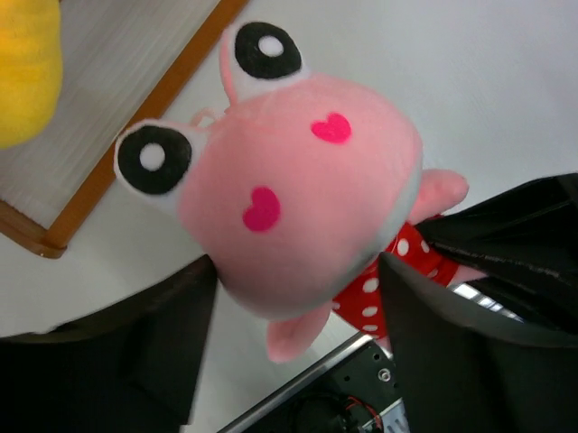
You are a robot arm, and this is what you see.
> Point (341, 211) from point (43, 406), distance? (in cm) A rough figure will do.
distance from point (341, 211) to point (43, 406) is roughly 10 centimetres
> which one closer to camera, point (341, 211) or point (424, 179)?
Between point (341, 211) and point (424, 179), the one that comes first in depth is point (341, 211).
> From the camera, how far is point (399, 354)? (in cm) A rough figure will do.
From where the picture was taken, point (399, 354) is about 11 centimetres away.
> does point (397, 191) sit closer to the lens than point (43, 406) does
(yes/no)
no
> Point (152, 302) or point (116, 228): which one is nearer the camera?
In the comparison between point (152, 302) and point (116, 228), the closer to the camera is point (152, 302).
